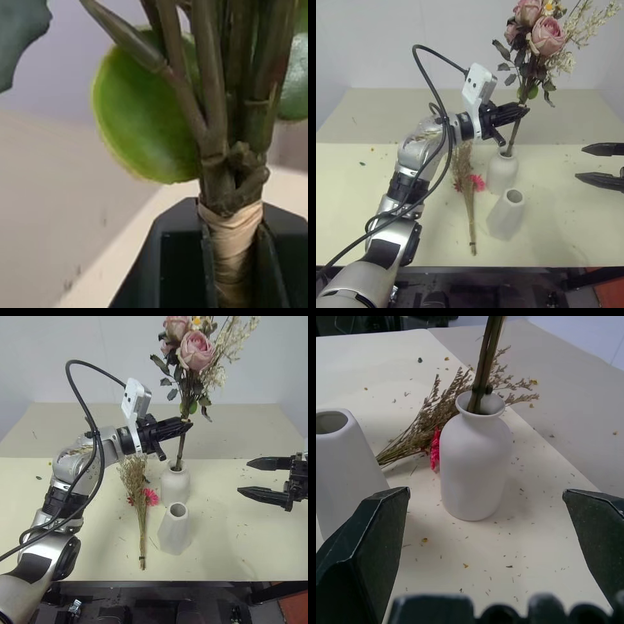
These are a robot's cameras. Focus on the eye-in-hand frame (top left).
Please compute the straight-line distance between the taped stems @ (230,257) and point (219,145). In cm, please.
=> 1.9cm
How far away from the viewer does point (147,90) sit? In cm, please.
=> 8.5cm
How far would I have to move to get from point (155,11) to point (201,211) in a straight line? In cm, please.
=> 3.2cm
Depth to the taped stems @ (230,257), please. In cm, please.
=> 8.6cm
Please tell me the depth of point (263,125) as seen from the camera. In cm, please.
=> 8.2cm
